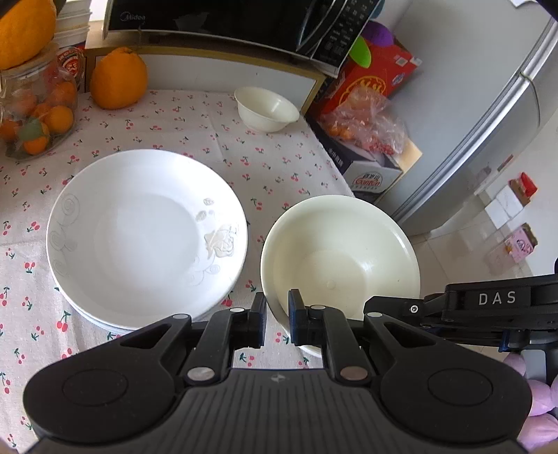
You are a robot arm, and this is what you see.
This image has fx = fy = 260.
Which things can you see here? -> There are white bowls, a black gripper, a jar of orange fruit, a loose orange fruit, a black microwave, some boxes and a floral tablecloth.
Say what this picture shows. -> A black gripper is at a white bowl above a table with a floral cloth, with more white dishes and some orange fruit nearby.
depth of the plate at [146, 230]
(Unit: inches) -> About 8.7 inches
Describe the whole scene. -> A table covered in a white cloth with small red flowers holds a large white bowl or plate on the left and a small white bowl farther back. A black gripper is at another white bowl on the right. Orange fruit, a dark microwave and some boxes are behind them.
Camera-to-microwave at [223, 17] range? (Unit: inches) -> About 11.4 inches
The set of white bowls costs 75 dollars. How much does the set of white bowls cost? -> The set of white bowls costs 75 dollars.
